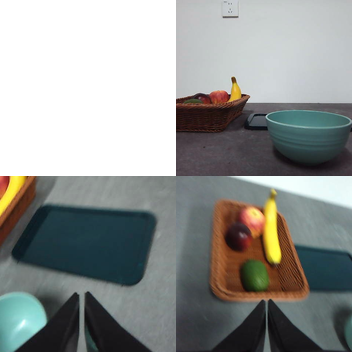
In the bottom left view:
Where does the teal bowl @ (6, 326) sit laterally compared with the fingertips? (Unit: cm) 11.9 cm left
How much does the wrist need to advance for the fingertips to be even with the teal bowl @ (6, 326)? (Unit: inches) ~7.3 in
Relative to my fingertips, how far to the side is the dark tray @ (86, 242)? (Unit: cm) 1.2 cm right
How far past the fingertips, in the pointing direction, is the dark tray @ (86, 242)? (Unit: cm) ~30.5 cm
